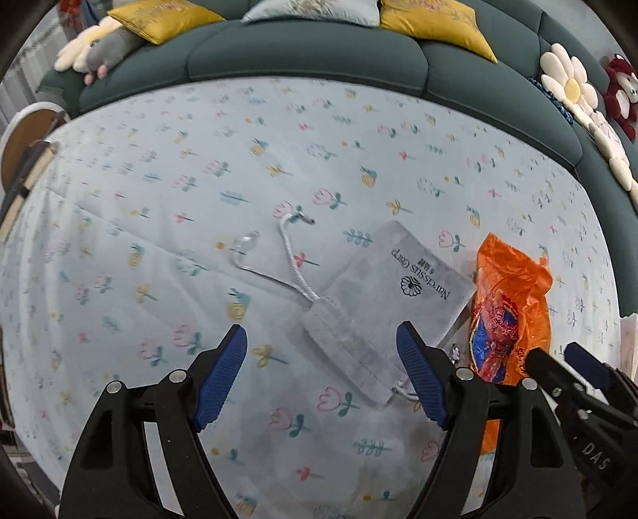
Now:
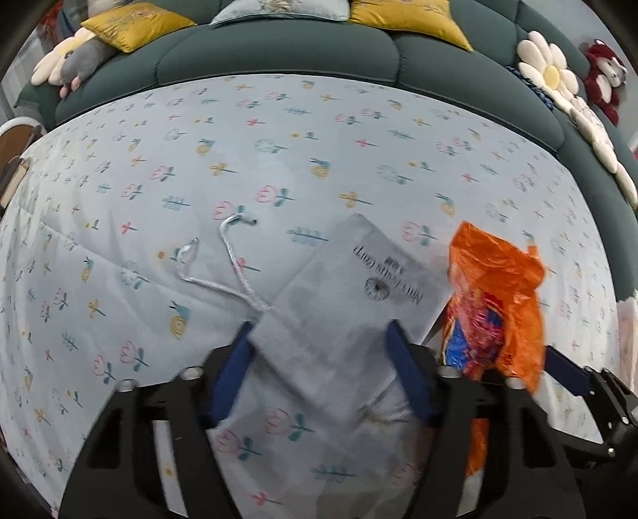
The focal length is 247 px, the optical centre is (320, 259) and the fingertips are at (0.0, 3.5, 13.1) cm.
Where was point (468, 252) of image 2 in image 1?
[491, 259]
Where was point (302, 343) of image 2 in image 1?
[347, 330]
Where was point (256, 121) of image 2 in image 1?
[306, 126]
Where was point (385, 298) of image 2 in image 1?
[418, 293]
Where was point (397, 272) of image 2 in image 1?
[428, 272]
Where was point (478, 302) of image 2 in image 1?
[497, 303]
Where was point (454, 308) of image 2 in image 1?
[480, 305]
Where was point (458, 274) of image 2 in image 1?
[483, 277]
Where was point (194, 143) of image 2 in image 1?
[247, 143]
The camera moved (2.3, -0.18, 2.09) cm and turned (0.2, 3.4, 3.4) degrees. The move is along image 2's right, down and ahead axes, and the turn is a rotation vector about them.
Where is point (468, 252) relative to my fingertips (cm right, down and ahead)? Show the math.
Match in image 1: (491, 259)
Lens distortion: too large to triangulate
Depth by eye ≈ 13.0 cm
Right of the camera ≈ 9.0 cm
Down from the camera ≈ -0.4 cm
Offset = (right, down, depth) - fingertips = (9.0, -0.4, 13.0) - (0.0, 3.5, 13.1) = (9.0, -3.9, -0.1) cm
Between the fingers? no
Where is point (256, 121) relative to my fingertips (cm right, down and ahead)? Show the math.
Match in image 1: (306, 126)
Lens distortion: too large to triangulate
Depth by eye ≈ 18.7 cm
Right of the camera ≈ -5.6 cm
Down from the camera ≈ -12.1 cm
Offset = (right, down, depth) - fingertips = (-5.6, -12.1, 18.7) - (0.0, 3.5, 13.1) = (-5.6, -15.6, 5.6) cm
Between the fingers? no
